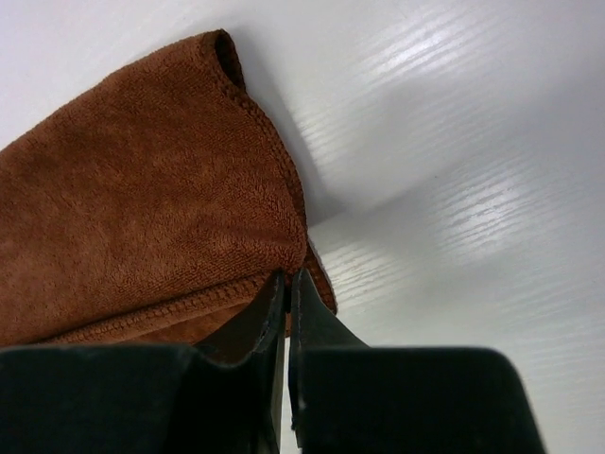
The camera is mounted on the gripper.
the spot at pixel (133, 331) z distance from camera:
7.8 inches
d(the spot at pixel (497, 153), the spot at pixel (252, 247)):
4.3 inches
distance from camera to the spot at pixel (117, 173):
7.1 inches
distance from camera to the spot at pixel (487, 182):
6.1 inches
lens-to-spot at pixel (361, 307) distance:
7.4 inches
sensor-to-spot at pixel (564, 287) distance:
6.3 inches
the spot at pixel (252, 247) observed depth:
6.6 inches
